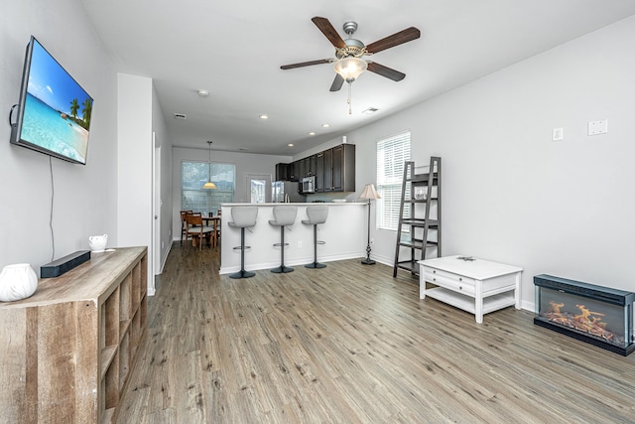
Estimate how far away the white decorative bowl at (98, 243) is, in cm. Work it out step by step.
Edges: (88, 242), (107, 242)
True size ≈ 14.3 cm
Apparent size = 107 − 88 = 19 px
Focal length ≈ 270 px
Depth = focal length × true size ÷ apparent size = 270 × 14.3 ÷ 19 = 203.2 cm
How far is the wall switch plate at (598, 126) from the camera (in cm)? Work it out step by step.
Edges: (587, 127), (607, 127)
True size ≈ 17.8 cm
Apparent size = 607 − 587 = 20 px
Depth = focal length × true size ÷ apparent size = 270 × 17.8 ÷ 20 = 240.3 cm
